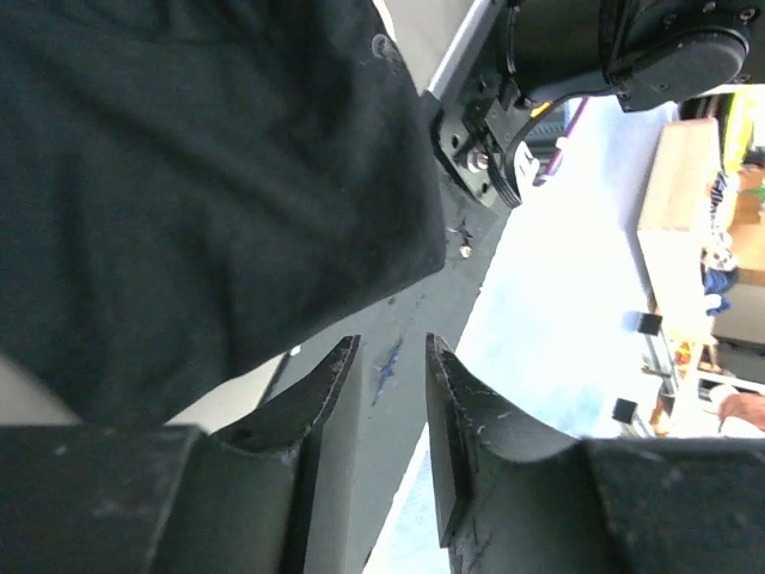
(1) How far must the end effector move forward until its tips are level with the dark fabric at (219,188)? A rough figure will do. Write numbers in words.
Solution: five centimetres
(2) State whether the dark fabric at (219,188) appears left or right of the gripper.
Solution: left
